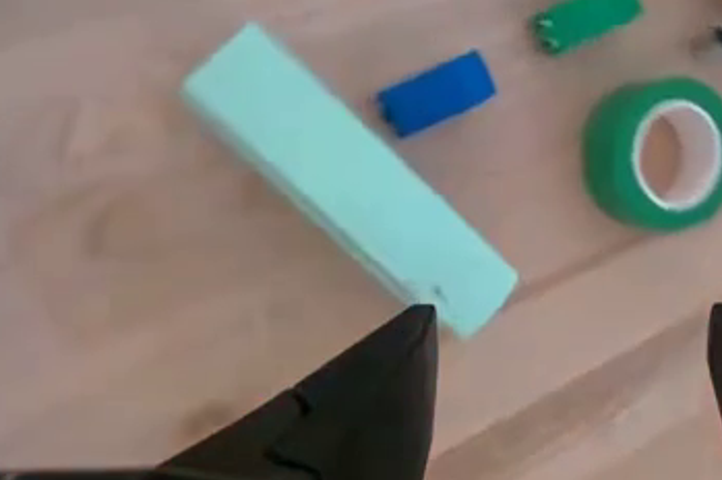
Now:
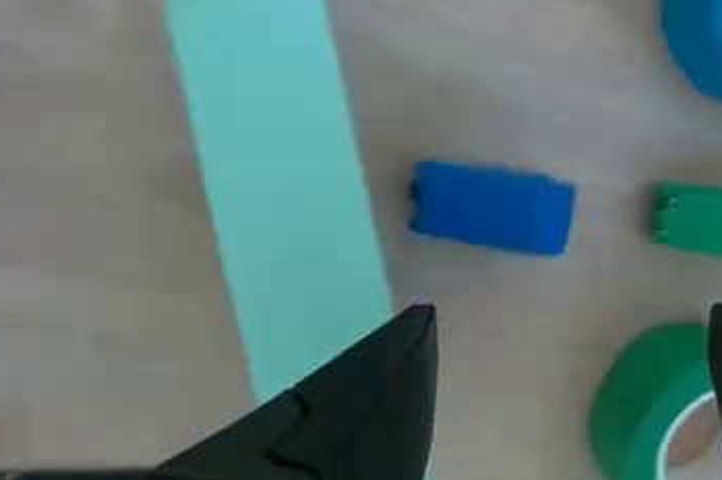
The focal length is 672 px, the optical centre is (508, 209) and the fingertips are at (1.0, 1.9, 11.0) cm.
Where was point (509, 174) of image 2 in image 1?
[432, 70]
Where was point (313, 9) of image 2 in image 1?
[267, 37]
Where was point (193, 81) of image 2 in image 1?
[231, 118]
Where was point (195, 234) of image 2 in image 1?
[284, 224]
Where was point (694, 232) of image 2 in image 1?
[572, 30]
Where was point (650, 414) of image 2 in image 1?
[615, 152]
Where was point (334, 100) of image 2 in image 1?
[314, 89]
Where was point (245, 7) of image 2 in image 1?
[231, 59]
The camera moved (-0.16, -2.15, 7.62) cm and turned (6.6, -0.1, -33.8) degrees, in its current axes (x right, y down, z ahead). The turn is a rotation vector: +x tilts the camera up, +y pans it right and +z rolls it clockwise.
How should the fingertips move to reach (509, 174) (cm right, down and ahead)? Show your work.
In image 1: (432, 70)
Lens distortion: small
With the camera's turn undone = (432, 70) rotated by (-6.6, 0.1, 33.8) degrees = (501, 127)
Parallax in y = 127 − 174 = -47 px
Pixels from centre = 127 − 209 = -82 px
Depth = (focal length × move down − pixels from centre × move ahead) / parallax = (672 × (-2.15) − (-82) × 7.62) / (-47) = (-1444.8 − (-624.84)) / (-47) = -819.96 / (-47) = 17.4 cm
Right of the camera = (x − centre x) × depth / focal length = (509 − 508) × 17.4 / 672 = 0.0 cm
Down from the camera = (y − centre y) × depth / focal length = (174 − 209) × 17.4 / 672 = -0.9 cm
Offset = (right, down, depth) − fingertips = (0.0, -0.9, 17.4) − (1.0, 1.9, 11.0) = (-1.0, -2.8, 6.4) cm
Would closing now pinch that exact spot? no
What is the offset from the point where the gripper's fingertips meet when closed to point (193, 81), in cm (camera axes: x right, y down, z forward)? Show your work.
In image 1: (231, 118)
Lens distortion: small
With the camera's turn undone = (231, 118) rotated by (-6.6, 0.1, 33.8) degrees = (312, 57)
Parallax in x = 312 − 193 = 119 px
Pixels from centre = 312 − 508 = -196 px
Depth = (focal length × move right − pixels from centre × move ahead) / parallax = (672 × (-0.16) − (-196) × 7.62) / 119 = (-107.52 − (-1493.52)) / 119 = 1386 / 119 = 11.6 cm
Right of the camera = (x − centre x) × depth / focal length = (193 − 508) × 11.6 / 672 = -5.4 cm
Down from the camera = (y − centre y) × depth / focal length = (81 − 209) × 11.6 / 672 = -2.2 cm
Offset = (right, down, depth) − fingertips = (-5.4, -2.2, 11.6) − (1.0, 1.9, 11.0) = (-6.4, -4.1, 0.6) cm
Would closing now pinch that exact spot? no
